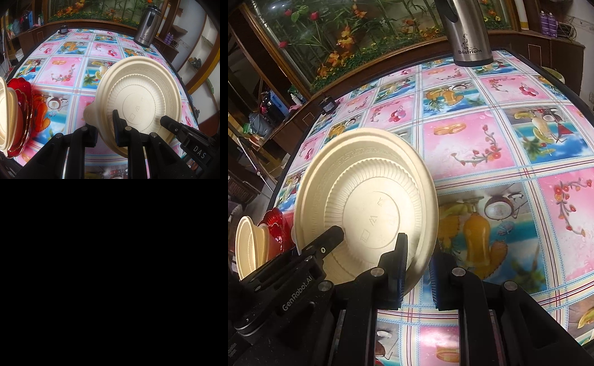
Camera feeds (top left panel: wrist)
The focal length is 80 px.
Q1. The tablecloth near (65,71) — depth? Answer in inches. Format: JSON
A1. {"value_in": 9.1}

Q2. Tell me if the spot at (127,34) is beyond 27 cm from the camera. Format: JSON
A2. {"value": true}

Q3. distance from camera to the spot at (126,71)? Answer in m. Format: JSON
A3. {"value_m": 0.125}

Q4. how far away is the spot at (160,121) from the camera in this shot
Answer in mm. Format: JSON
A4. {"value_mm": 118}

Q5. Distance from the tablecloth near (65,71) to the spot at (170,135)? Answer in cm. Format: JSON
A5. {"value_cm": 29.2}

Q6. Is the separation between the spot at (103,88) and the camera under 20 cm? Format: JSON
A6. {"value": true}

